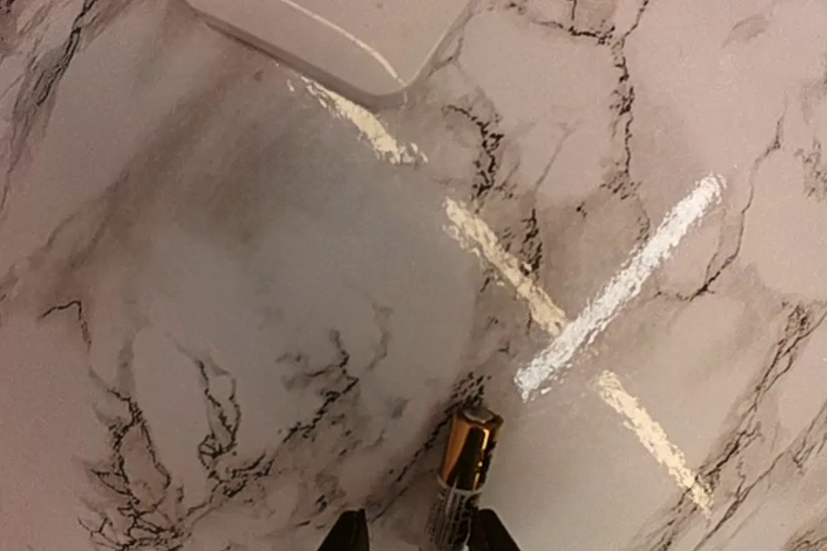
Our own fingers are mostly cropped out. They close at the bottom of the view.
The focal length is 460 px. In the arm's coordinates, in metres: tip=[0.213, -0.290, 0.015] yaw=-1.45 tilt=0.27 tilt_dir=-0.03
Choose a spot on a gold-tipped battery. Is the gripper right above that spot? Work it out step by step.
Gold-tipped battery: at (477, 425)
Where the gripper would land: (417, 514)
Error right in the image ≈ 0.012 m
Error up in the image ≈ 0.026 m
Image right, in the arm's axes = (cos(yaw), sin(yaw)) = (cos(-1.45), sin(-1.45)) = (0.121, -0.993)
Image up, in the arm's axes = (-sin(yaw), cos(yaw)) = (0.993, 0.121)
Move = error right · image right + error up · image up = 0.012 · (0.121, -0.993) + 0.026 · (0.993, 0.121) = (0.027, -0.009) m
Target = tip + move = (0.213, -0.290) + (0.027, -0.009) = (0.240, -0.299) m
Length of the move = √(0.027² + (-0.009)²) = 0.028 m
Lined up (within 0.02 m)? 0.028 ≥ 0.02, so no
